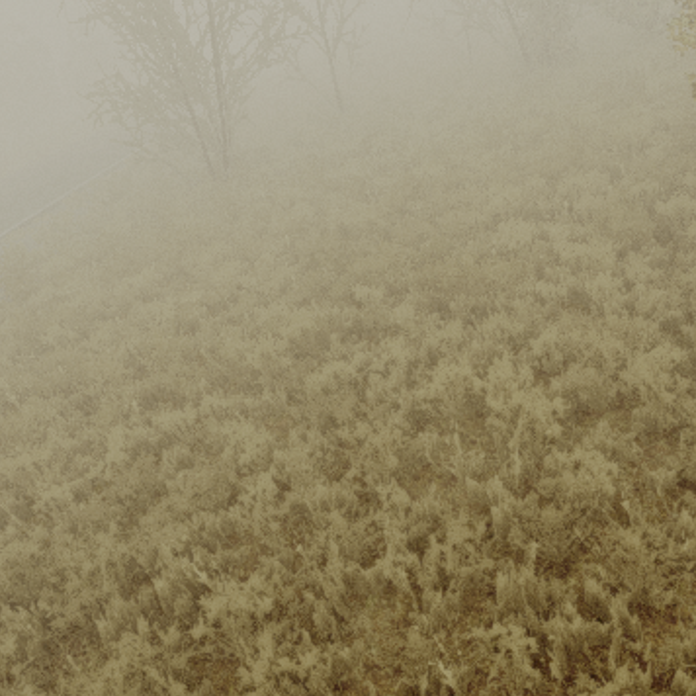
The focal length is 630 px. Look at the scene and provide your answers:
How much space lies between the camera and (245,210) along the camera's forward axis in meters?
13.6

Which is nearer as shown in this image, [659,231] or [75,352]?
[659,231]

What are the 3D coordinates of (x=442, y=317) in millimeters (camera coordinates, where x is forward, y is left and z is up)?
(8051, -1219, 440)

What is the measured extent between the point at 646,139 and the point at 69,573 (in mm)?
10537

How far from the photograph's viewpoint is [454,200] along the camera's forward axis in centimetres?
1014

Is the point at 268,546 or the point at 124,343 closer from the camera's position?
the point at 268,546

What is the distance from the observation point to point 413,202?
35.8ft

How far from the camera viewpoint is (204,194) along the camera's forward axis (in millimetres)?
15240

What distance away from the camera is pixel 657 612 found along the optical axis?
14.5 feet

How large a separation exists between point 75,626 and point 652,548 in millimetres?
4571

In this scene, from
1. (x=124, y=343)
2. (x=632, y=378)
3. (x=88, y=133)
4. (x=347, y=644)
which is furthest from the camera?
(x=88, y=133)

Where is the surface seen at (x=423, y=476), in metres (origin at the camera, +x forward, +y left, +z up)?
(6.00, -0.69, -1.11)

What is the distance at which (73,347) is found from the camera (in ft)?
32.9

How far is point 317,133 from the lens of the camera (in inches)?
670

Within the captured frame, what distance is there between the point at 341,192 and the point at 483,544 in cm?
955

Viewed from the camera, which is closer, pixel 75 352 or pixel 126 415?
pixel 126 415

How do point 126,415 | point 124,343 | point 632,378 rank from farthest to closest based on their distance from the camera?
1. point 124,343
2. point 126,415
3. point 632,378

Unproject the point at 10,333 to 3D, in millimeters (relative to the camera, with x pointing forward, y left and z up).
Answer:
(10169, 5364, 313)

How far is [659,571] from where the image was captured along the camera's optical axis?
423 centimetres

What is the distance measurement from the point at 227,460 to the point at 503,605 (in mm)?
3110

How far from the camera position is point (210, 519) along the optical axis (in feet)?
19.2

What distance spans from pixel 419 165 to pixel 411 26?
104 feet

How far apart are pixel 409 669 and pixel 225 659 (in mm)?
1574
